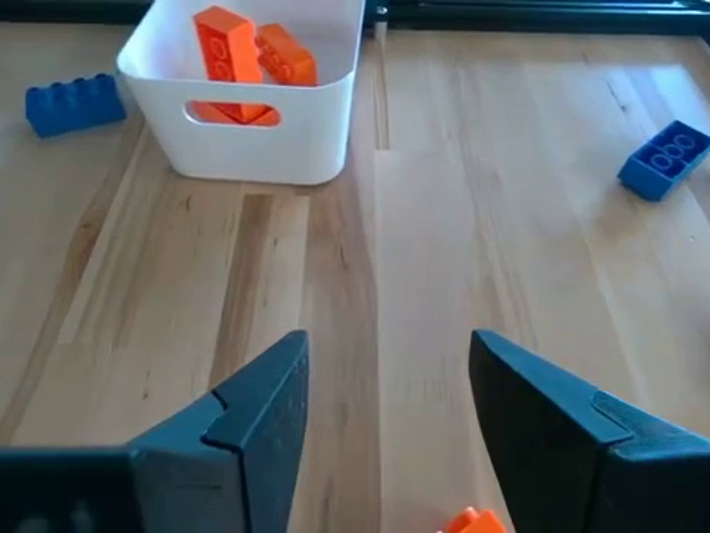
1. Would the left-right distance between the orange block at (289, 61) and the blue block at (663, 162) start shrinking if the orange block at (289, 61) rolled toward the right of the picture?
yes
2. Ranking the objects by how close they appear to the image's bottom edge, closest first, does the orange block at (289, 61) rank above the blue block at (663, 162)?
no
3. If the wrist camera were rolled a full turn about its viewing axis before the shot, which side of the blue block at (663, 162) would the orange block at (289, 61) appear on, left or right?
left
